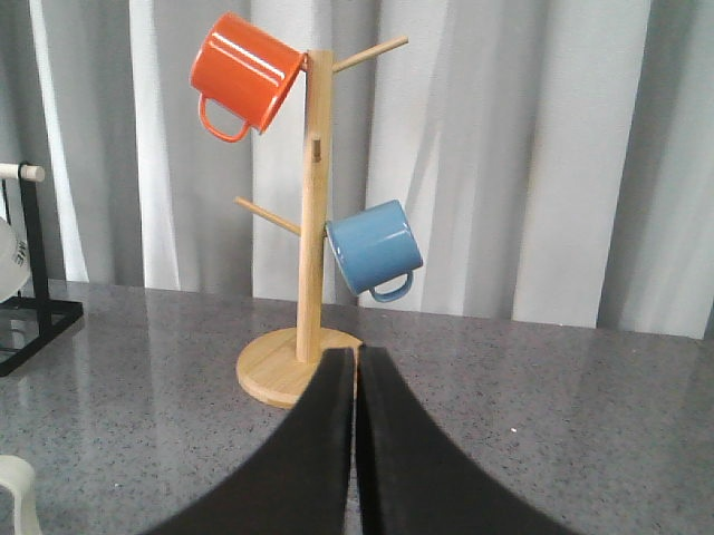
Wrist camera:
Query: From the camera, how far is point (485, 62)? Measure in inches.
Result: 22.0in
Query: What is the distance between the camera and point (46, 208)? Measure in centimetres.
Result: 67.4cm
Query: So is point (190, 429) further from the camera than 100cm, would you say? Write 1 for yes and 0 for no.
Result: 0
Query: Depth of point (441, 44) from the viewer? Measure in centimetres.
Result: 54.9cm
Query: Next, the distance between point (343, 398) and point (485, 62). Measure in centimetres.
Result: 53.4cm
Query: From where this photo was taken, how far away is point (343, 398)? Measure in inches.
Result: 3.6in
